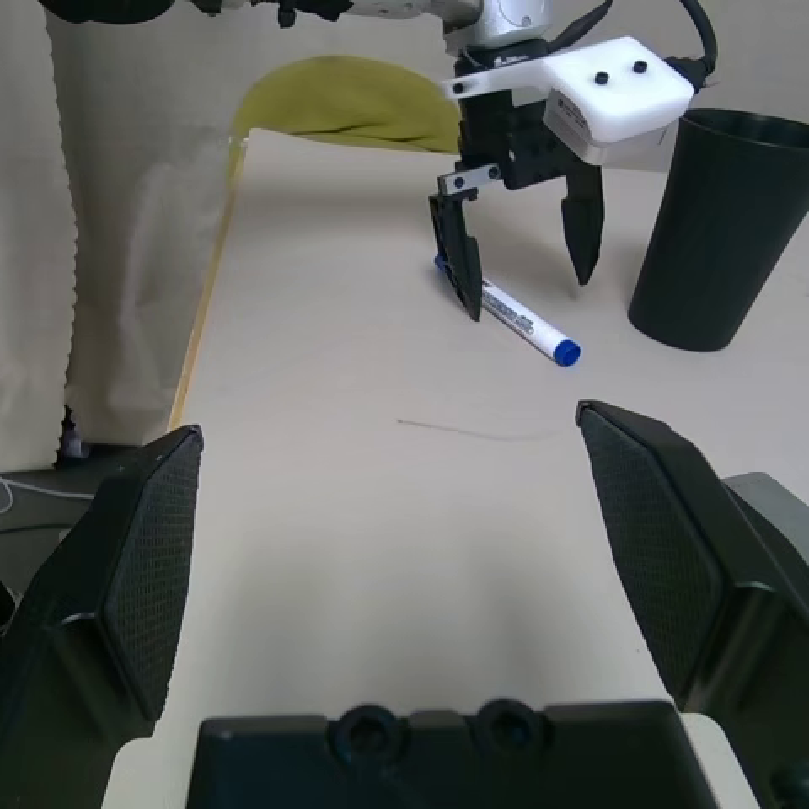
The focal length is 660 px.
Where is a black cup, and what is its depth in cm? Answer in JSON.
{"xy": [749, 172], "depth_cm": 31.5}
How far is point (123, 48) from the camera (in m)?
0.901
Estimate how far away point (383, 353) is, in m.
0.348
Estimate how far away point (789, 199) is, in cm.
32.0
